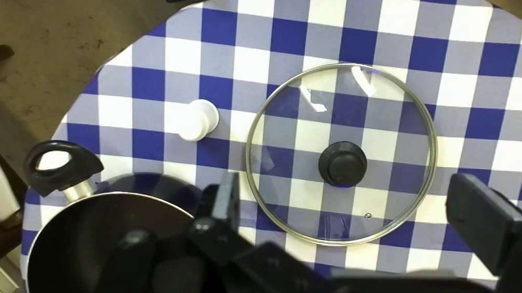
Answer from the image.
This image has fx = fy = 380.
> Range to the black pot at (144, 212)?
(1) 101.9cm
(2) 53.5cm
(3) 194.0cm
(2) 53.5cm
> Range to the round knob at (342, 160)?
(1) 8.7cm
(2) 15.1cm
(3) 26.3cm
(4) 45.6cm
(4) 45.6cm
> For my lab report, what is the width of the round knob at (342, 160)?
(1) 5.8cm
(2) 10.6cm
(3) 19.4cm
(1) 5.8cm
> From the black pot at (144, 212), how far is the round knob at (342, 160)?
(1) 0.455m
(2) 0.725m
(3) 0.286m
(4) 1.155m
(3) 0.286m
